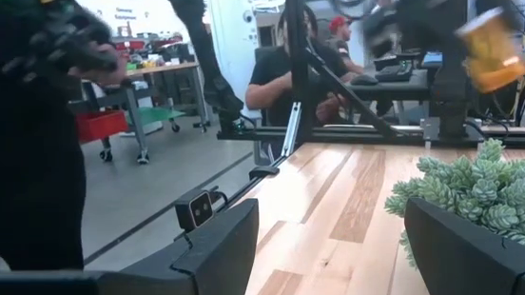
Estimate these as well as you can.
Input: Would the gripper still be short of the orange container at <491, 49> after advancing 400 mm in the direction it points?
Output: no
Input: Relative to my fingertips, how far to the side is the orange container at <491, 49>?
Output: 16.2 cm to the right
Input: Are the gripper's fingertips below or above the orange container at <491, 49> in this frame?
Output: below
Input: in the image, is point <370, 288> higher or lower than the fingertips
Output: lower
